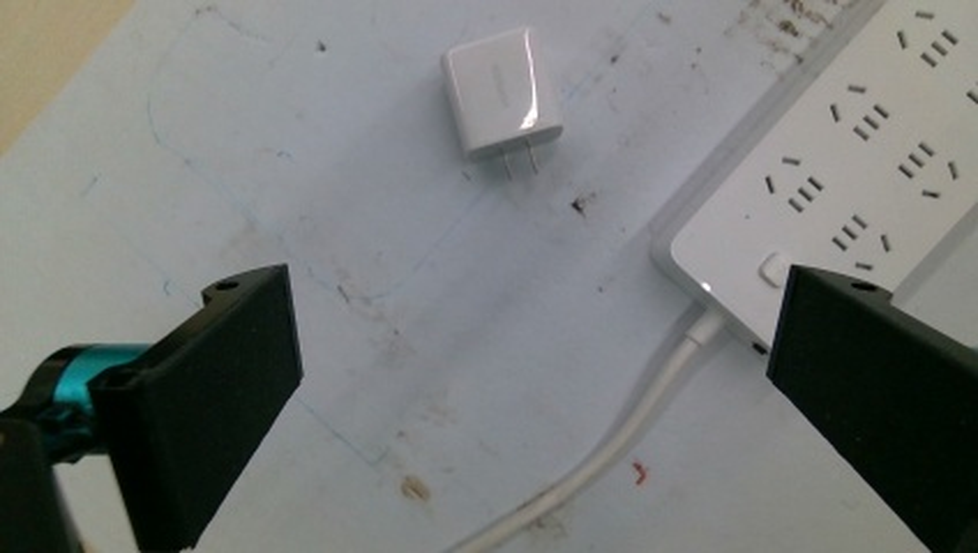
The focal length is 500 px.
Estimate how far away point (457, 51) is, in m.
0.23
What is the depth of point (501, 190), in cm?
25.1
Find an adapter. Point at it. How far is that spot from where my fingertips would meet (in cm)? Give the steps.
Where the fingertips would meet: pixel (531, 309), depth ≈ 11.4 cm
Adapter: pixel (501, 95), depth ≈ 22.5 cm
Ahead = object depth - fingertip depth = 22.5 - 11.4 = 11.1 cm
Right of the fingertips ≈ -0.4 cm
Down from the fingertips ≈ -8.9 cm
Total distance = √(ahead² + right² + down²) = √(11.1² + (-0.4)² + (-8.9)²) = 14.2 cm
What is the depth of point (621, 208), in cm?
24.8
